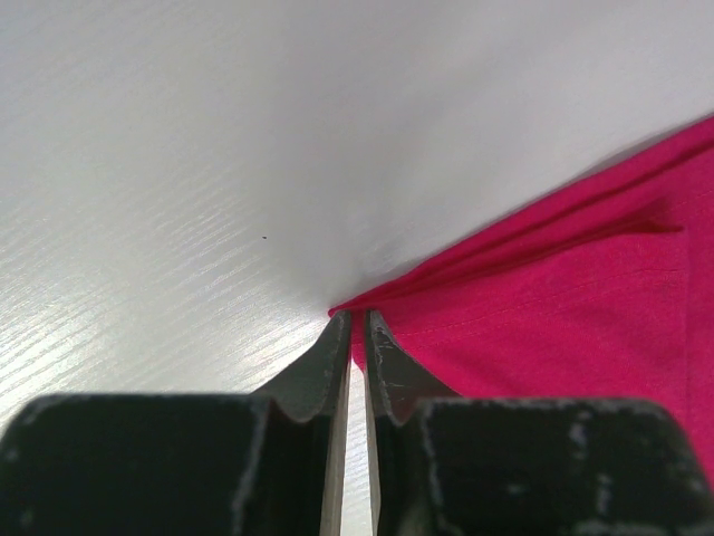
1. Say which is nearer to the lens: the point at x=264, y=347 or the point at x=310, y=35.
the point at x=310, y=35
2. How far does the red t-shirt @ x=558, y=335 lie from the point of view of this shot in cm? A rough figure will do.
around 17 cm
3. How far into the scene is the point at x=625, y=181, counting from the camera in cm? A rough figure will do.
around 15 cm
